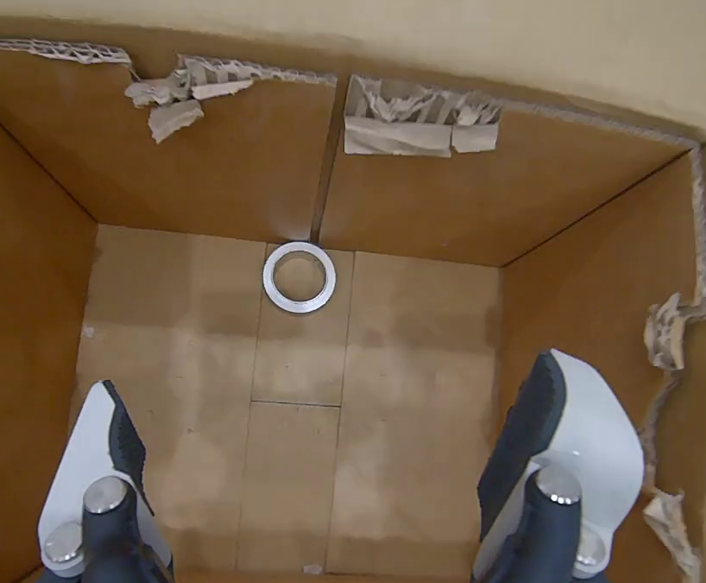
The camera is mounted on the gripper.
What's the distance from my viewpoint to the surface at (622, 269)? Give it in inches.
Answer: 8 in
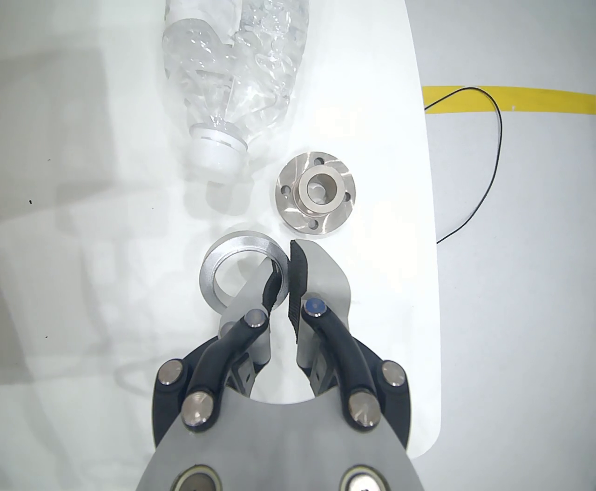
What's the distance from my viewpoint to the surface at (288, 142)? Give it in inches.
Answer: 6 in
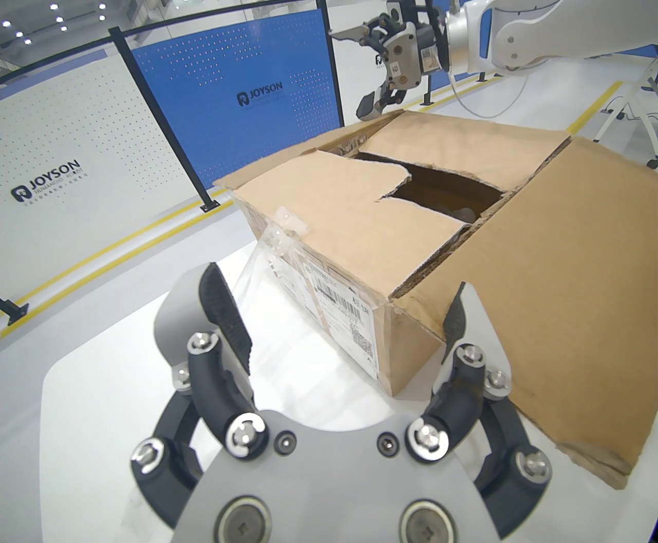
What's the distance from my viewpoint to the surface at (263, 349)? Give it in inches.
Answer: 12 in
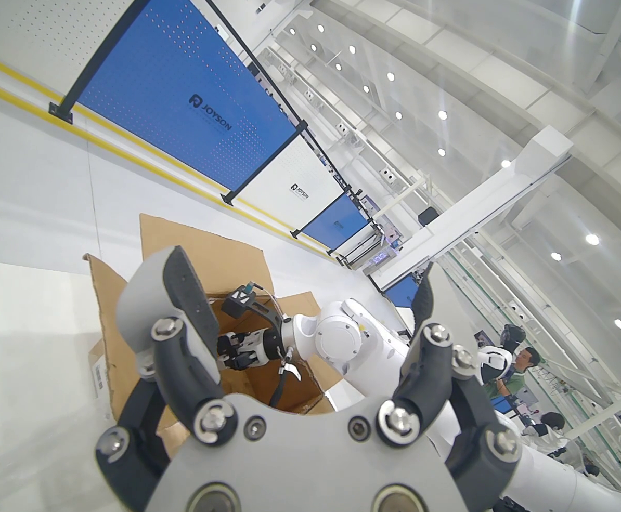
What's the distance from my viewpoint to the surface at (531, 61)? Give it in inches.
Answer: 223 in
